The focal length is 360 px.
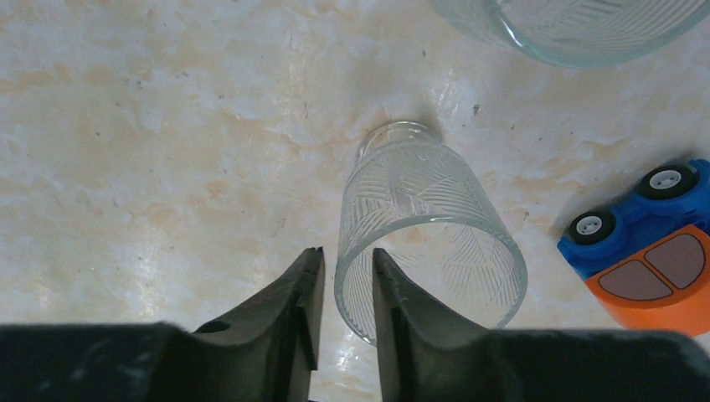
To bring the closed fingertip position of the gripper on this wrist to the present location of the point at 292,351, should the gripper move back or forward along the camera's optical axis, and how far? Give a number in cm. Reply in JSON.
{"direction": "back", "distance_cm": 7.2}

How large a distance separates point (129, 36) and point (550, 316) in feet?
1.133

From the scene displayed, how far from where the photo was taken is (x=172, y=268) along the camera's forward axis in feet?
0.887

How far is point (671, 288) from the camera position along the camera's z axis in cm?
18.5

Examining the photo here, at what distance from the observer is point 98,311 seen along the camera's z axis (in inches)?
11.57

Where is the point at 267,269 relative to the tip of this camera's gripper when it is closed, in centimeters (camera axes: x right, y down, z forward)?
(-6.1, 2.9, 12.1)

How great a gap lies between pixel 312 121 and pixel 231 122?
48 millimetres

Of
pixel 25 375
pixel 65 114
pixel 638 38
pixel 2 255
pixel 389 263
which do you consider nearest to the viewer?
pixel 25 375

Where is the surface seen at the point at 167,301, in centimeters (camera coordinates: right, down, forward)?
(-15.1, 7.9, 28.8)

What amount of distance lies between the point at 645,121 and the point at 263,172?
0.232 metres

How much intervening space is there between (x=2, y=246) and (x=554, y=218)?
39.5cm

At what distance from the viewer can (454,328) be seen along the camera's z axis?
70 mm

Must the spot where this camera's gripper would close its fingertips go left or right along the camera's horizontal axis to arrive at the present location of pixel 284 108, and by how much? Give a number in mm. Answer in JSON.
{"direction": "left", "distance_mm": 37}

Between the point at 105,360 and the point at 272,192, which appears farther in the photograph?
the point at 272,192

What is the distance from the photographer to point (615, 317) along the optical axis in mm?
209

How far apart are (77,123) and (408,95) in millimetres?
198

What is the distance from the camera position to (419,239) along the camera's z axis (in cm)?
24.6

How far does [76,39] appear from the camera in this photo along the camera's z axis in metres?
0.193

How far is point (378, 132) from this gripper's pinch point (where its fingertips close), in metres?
0.094

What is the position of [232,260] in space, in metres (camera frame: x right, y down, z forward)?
(-0.090, 0.042, 0.266)

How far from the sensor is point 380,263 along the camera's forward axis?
4.78 inches

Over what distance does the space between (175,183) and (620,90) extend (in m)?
0.274

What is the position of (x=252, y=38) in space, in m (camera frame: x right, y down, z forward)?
(-0.055, -0.088, 0.192)

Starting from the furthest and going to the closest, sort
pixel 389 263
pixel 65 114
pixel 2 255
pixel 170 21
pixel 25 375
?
1. pixel 2 255
2. pixel 65 114
3. pixel 170 21
4. pixel 389 263
5. pixel 25 375

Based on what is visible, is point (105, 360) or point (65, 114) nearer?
point (105, 360)

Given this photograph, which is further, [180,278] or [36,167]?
[180,278]

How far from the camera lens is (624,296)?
198 mm
